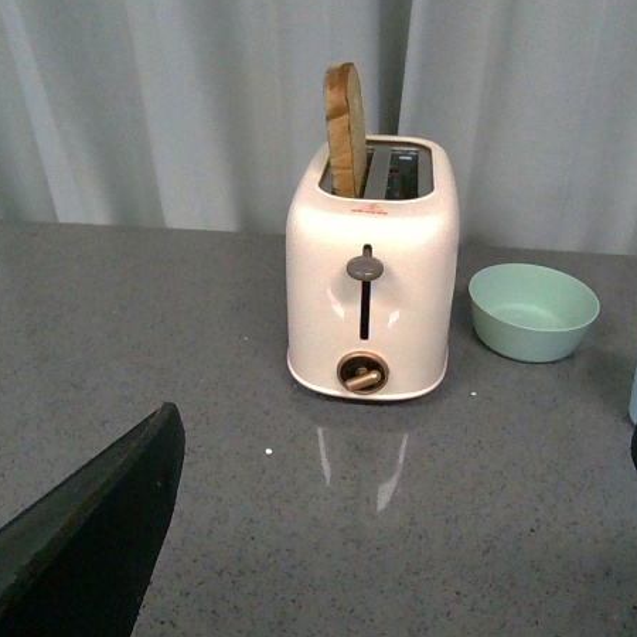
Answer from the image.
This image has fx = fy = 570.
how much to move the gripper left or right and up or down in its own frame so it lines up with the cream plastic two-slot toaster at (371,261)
0.003 m to the right, 0.088 m down
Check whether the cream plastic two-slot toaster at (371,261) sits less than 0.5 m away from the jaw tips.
Yes
